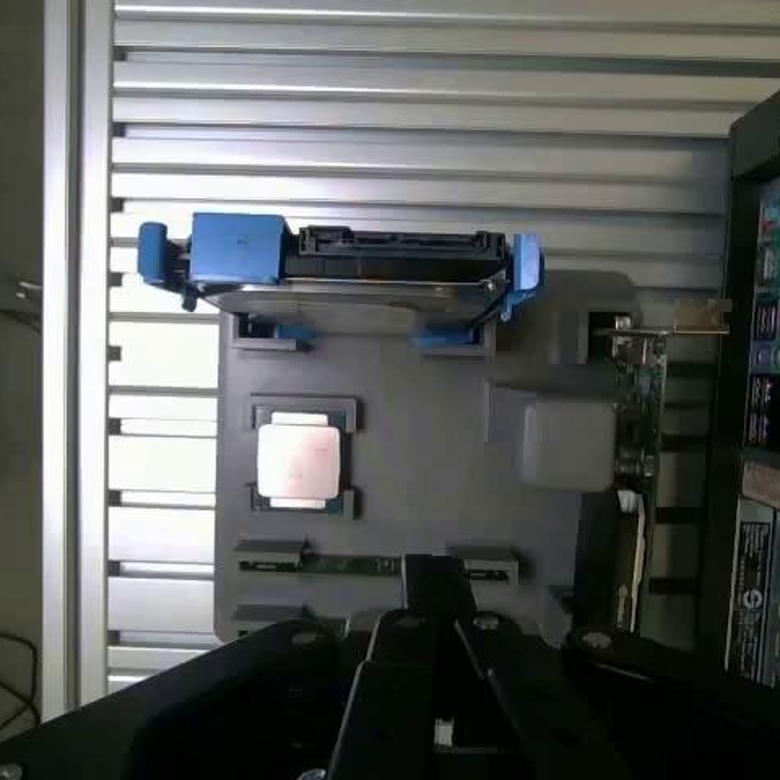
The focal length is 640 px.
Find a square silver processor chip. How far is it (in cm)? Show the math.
Location: (299, 455)
Opposite edges: (257, 463), (340, 463)
Span in pixels = 340 - 257 = 83 px
Physical span ≈ 4.2 cm
Distance = focal length * physical span / span in pixels = 640 * 4.2 / 83 = 32.4 cm
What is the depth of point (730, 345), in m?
0.320
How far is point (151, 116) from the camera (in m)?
0.344
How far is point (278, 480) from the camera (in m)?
0.326
